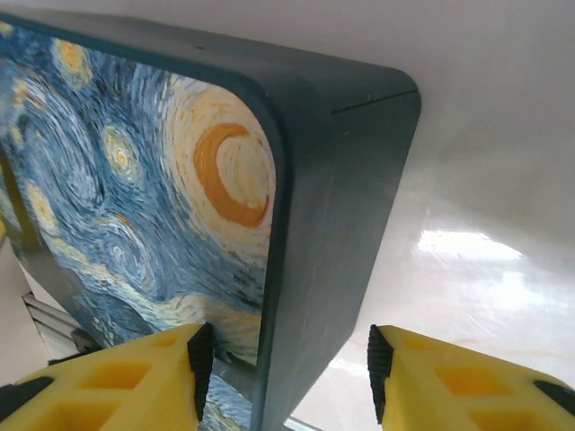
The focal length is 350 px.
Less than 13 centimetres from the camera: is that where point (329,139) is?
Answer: yes
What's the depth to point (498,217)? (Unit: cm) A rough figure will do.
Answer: It's roughly 11 centimetres from the lens.
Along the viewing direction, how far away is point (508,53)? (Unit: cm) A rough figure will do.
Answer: Its depth is about 9 centimetres.
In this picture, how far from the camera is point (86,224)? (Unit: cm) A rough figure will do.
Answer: Around 12 centimetres.
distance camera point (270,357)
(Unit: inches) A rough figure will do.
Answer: It's roughly 3 inches from the lens.
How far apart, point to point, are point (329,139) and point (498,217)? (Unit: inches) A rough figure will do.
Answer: About 3 inches.
